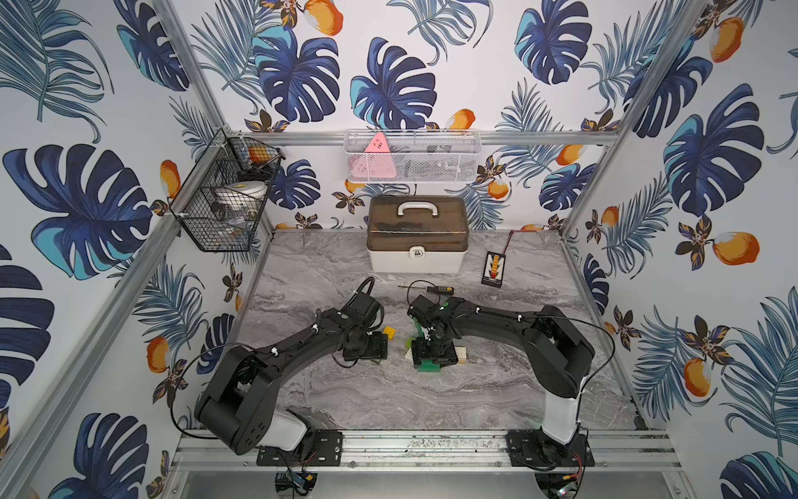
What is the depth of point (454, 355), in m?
0.812
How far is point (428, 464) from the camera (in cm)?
75.0
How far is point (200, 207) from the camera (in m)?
0.790
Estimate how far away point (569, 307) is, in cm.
102.0
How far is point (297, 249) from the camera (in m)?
1.178
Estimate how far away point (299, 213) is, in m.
1.219
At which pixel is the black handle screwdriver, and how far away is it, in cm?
(445, 290), 102.5 cm
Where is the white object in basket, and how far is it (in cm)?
(240, 192), 81.0 cm
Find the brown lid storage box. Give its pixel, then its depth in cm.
(407, 234), 95.3 cm
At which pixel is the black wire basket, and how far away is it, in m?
(221, 200), 0.820 m
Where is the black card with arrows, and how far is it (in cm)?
(493, 274), 107.6 cm
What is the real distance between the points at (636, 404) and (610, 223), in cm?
54.6
